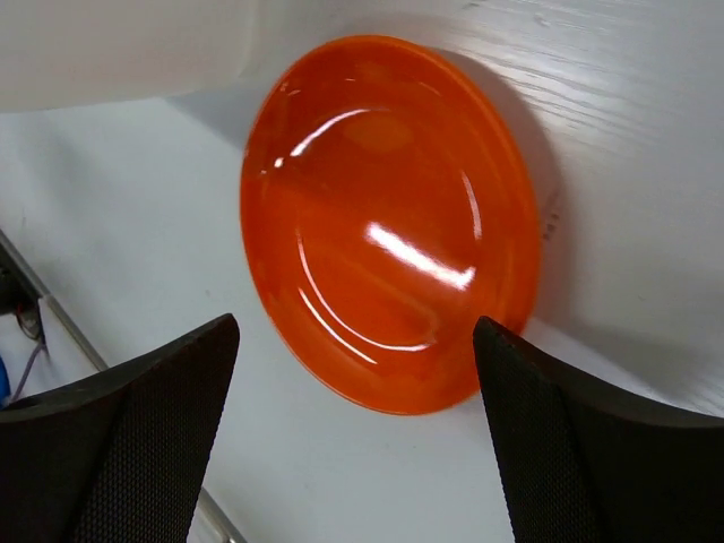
In order to align with the orange plate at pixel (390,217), should the arm translate left or right?
Answer:
right
Determine if the end effector, advanced 2 cm along its pointing direction, would still be short of the orange plate. Yes or no?
Answer:
yes
